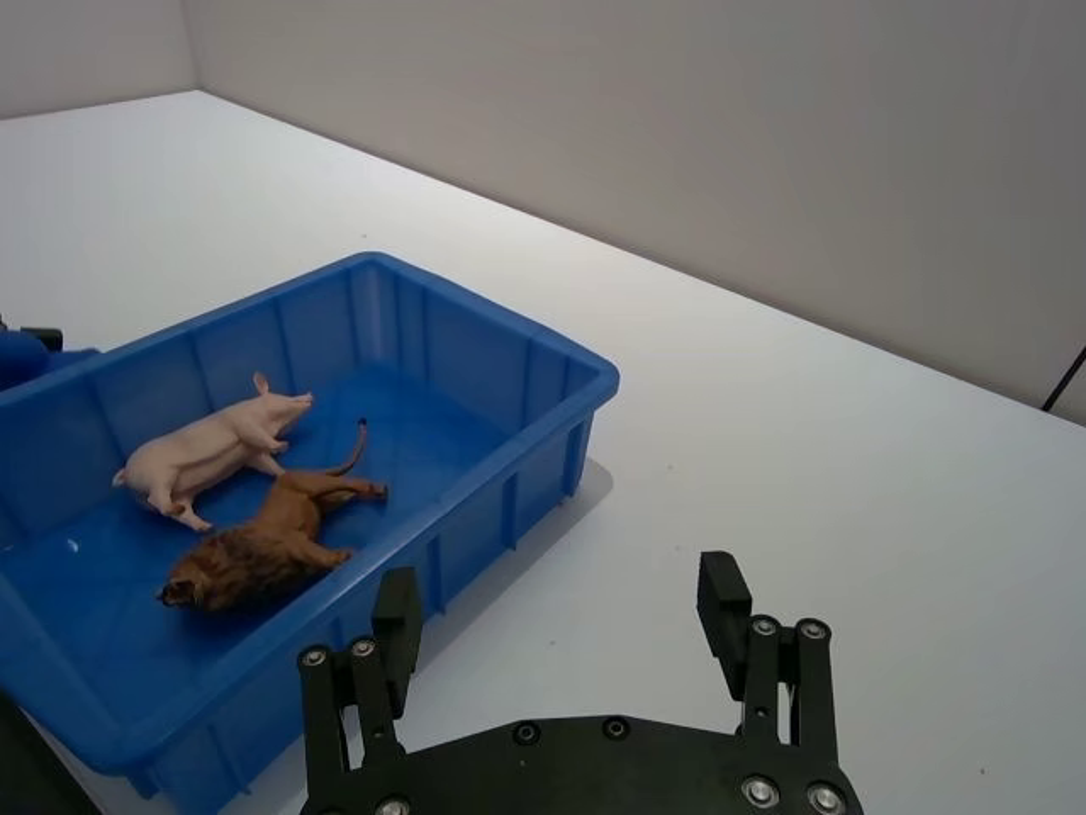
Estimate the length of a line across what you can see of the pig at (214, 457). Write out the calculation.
Actual size ~ 8.5 cm
Opposite edges: (151, 505), (298, 395)
Size in the image = sqrt((298 - 151)**2 + (505 - 395)**2) = 184 px
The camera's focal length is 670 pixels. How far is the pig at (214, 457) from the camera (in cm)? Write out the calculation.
Distance = focal length * actual size / size in the image = 670 * 8.5 / 184 = 31.0 cm
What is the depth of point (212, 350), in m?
0.324
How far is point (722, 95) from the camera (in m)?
0.479
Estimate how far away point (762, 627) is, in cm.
14.5
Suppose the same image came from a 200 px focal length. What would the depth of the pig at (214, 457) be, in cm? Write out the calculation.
Distance = focal length * actual size / size in the image = 200 * 8.5 / 184 = 9.2 cm
